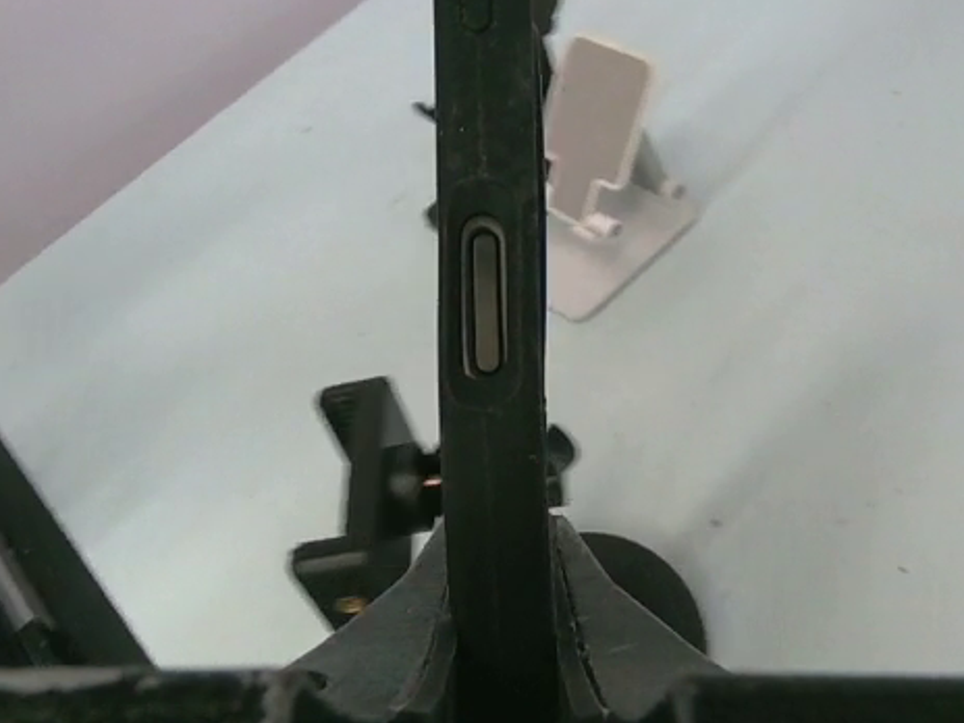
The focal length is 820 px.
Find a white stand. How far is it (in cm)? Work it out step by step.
Location: (601, 208)
Endpoints: (617, 49), (624, 286)
Span in the image = √((624 - 617)² + (286 - 49)²) = 237 px
Real span ≈ 13.1 cm
Depth = focal length × real span / span in the image = 820 × 13.1 / 237 = 45.3 cm
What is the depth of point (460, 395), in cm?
9.3
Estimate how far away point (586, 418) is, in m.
0.44
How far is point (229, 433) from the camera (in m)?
0.50
